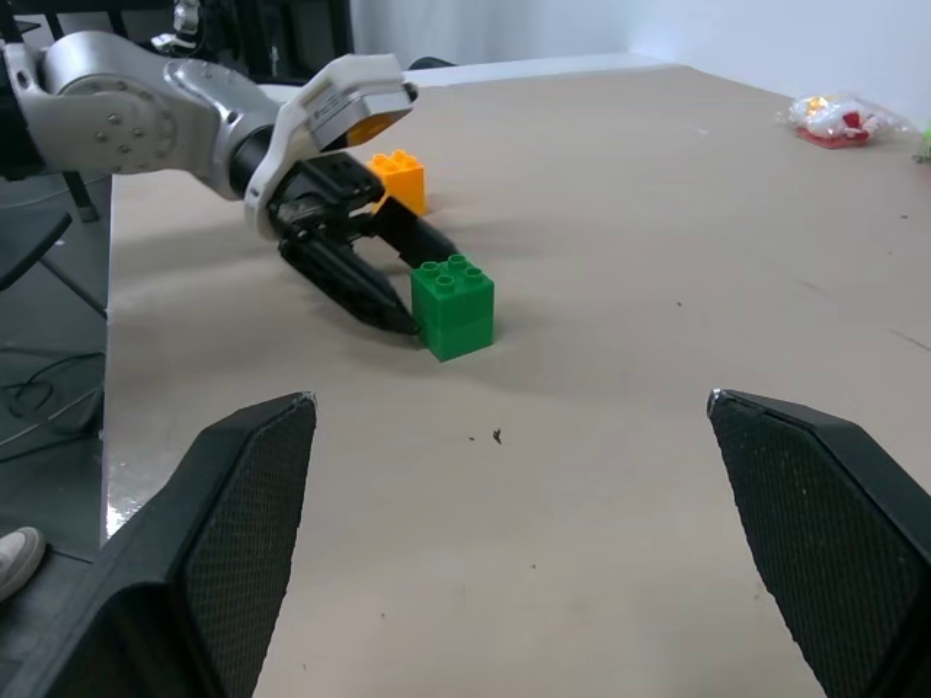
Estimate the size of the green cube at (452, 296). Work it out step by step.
Actual span ~ 4.6 cm
Endpoints: (443, 262), (467, 352)
Apparent span = sqrt((467 - 443)**2 + (352 - 262)**2) = 93 px
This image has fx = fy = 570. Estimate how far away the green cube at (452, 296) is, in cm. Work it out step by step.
Distance = focal length * actual span / apparent span = 570 * 4.6 / 93 = 28.2 cm
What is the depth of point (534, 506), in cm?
21.5
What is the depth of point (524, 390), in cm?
26.7
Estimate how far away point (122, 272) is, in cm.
35.4
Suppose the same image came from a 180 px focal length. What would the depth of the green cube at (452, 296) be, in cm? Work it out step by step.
Distance = focal length * actual span / apparent span = 180 * 4.6 / 93 = 8.9 cm
